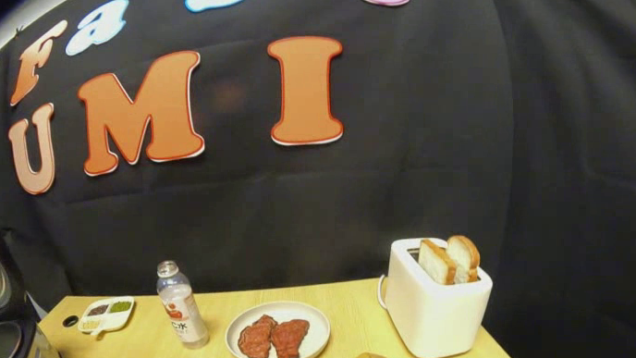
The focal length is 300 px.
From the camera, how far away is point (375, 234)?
2.370 ft

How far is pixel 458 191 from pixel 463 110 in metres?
0.247

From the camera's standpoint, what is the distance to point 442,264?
0.399m

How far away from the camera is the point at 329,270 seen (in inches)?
28.68

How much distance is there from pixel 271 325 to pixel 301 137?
463 millimetres

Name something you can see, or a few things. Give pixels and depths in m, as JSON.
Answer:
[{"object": "white toaster", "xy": [438, 299], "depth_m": 0.358}, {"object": "small bottle", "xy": [181, 306], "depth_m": 0.438}, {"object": "sauce dish", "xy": [105, 314], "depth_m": 0.540}]

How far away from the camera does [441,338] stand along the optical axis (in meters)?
0.364

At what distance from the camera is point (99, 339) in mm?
454

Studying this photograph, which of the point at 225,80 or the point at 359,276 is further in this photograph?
the point at 359,276

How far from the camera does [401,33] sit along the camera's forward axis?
64.9cm

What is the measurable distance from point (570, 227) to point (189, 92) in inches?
37.80

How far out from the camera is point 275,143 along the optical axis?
0.670 m

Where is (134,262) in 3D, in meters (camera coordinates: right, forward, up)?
(-0.520, 0.682, -0.228)

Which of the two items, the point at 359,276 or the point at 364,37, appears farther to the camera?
the point at 359,276

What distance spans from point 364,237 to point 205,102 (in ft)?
1.770

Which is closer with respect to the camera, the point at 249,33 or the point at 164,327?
the point at 164,327

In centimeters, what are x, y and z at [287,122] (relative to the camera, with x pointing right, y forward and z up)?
(-7.0, 66.5, 14.8)

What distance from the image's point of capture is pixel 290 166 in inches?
26.80
